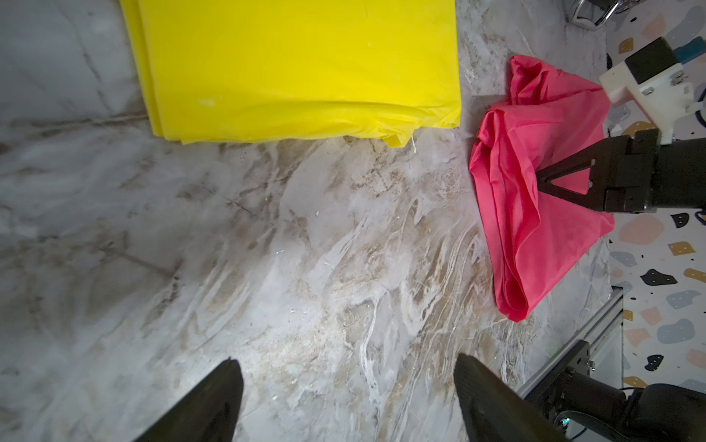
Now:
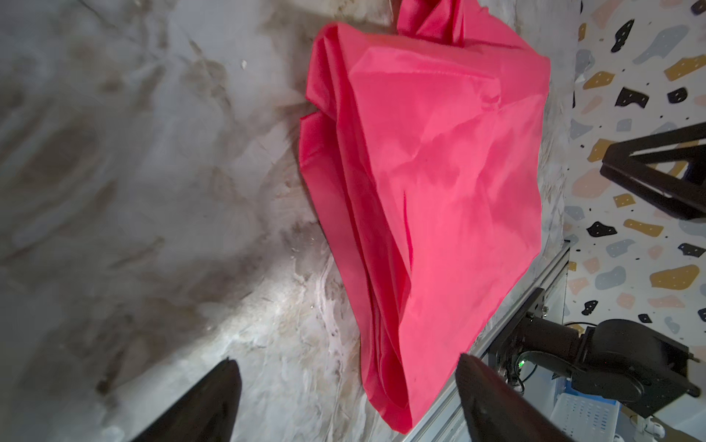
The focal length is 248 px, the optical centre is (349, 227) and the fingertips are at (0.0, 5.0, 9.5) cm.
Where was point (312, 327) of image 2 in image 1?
[356, 381]
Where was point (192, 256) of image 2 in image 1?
[284, 335]
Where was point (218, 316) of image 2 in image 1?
[297, 373]
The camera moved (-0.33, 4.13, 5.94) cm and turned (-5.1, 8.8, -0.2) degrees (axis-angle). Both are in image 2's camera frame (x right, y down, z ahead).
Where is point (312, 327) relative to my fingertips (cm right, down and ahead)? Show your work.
Match in image 1: (356, 381)
Lens distortion: small, but non-square pixels can throw off triangulation
Depth by eye ~ 14.5 cm
Right of the camera ~ -2.2 cm
Down from the camera ~ 5.5 cm
Offset = (right, down, depth) - fingertips = (-2.2, 5.5, 14.5) - (0.0, 5.0, 9.5) = (-2.2, 0.5, 5.0) cm
Would the fingertips close on that exact spot? no
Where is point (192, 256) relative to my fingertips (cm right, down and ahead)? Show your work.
Match in image 1: (284, 335)
Lens distortion: small, but non-square pixels can throw off triangulation
Depth by eye ~ 10.3 cm
Right of the camera = (x - centre x) * depth / focal length = (192 - 349) * 10.3 / 248 = -6.5 cm
Down from the camera = (y - centre y) * depth / focal length = (256 - 227) * 10.3 / 248 = 1.2 cm
Offset = (right, down, depth) - fingertips = (-6.5, 1.2, 10.3) - (0.0, 5.0, 9.5) = (-6.5, -3.8, 0.8) cm
Would the fingertips close on that exact spot? no
